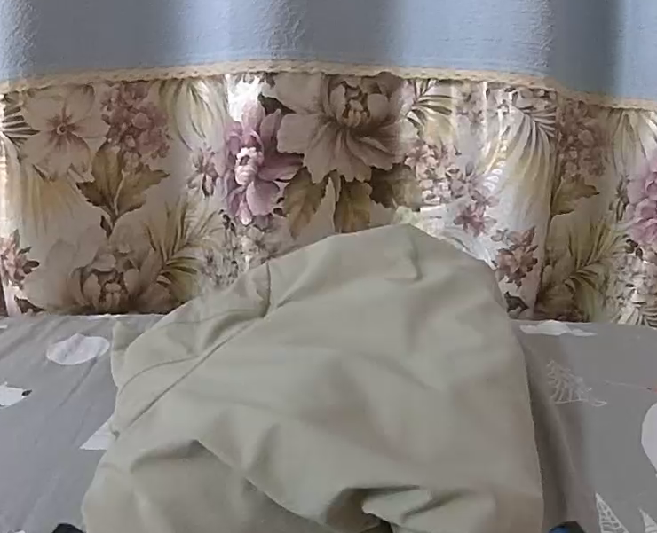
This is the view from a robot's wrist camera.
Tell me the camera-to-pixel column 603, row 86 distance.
0.566 m

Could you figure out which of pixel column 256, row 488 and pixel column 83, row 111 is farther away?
pixel column 83, row 111

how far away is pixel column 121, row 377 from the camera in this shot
0.307 m

